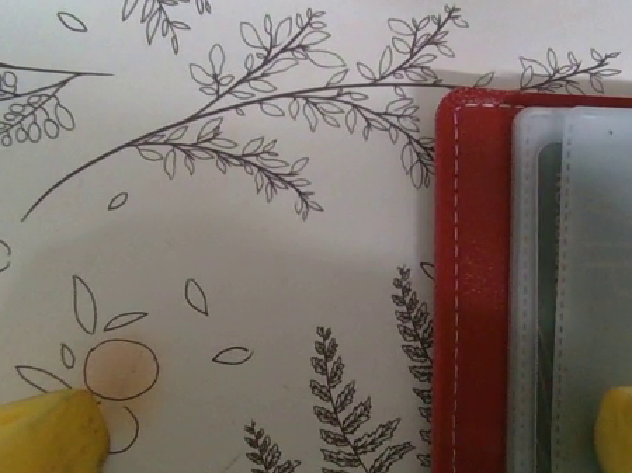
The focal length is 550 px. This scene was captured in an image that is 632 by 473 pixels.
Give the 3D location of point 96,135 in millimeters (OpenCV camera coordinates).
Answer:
(-39, -18, 101)

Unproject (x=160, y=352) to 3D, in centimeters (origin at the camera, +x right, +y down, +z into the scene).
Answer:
(-2.7, 2.1, 10.0)

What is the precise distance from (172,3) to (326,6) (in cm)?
2.9

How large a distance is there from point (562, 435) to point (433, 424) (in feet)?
0.072

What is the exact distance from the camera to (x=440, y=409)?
97 mm

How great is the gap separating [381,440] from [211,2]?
86 millimetres

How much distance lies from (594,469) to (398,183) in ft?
0.199

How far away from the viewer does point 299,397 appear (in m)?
0.100

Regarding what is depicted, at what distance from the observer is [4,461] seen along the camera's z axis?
6.9 centimetres

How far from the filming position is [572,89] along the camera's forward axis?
10.1cm

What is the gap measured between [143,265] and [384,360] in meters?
0.046

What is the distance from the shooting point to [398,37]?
0.332 feet

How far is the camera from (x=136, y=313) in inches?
3.95

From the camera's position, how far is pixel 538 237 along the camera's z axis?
89 mm

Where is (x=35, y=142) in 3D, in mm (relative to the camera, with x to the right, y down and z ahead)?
(-50, -17, 101)

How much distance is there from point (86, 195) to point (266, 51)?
0.137ft

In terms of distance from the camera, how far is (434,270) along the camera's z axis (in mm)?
98

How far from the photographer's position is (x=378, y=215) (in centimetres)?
10.1
